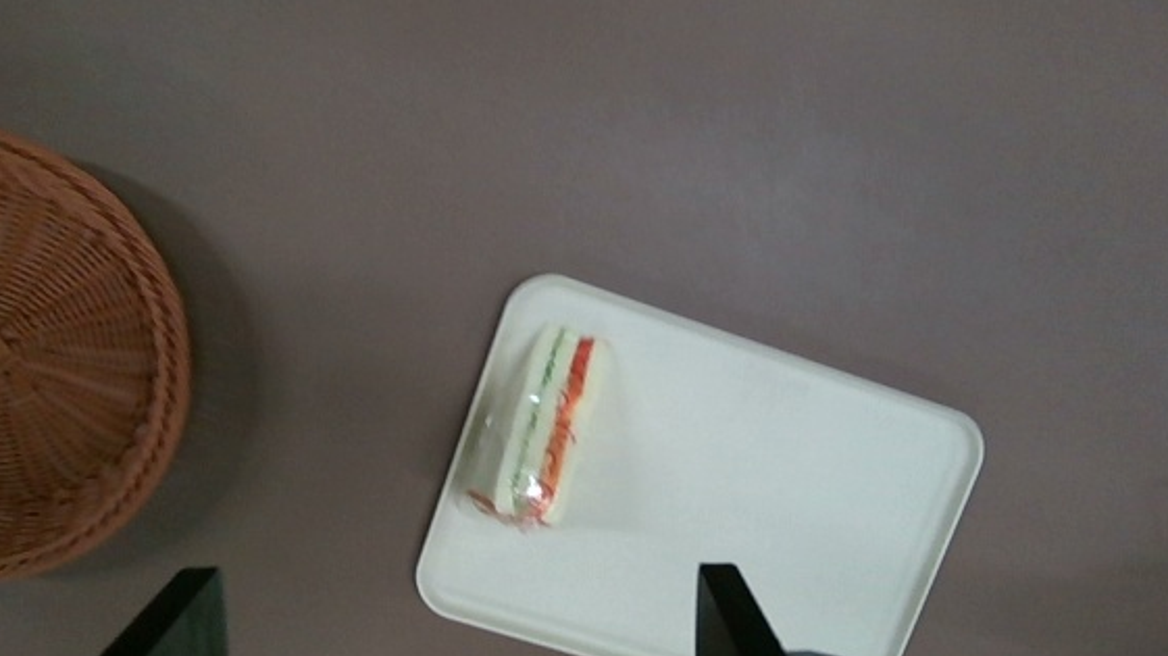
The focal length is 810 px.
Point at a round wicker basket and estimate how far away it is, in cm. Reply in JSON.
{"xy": [42, 325], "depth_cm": 54.5}
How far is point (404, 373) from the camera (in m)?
0.581
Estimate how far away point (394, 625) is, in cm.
60.3
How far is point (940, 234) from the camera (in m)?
0.589
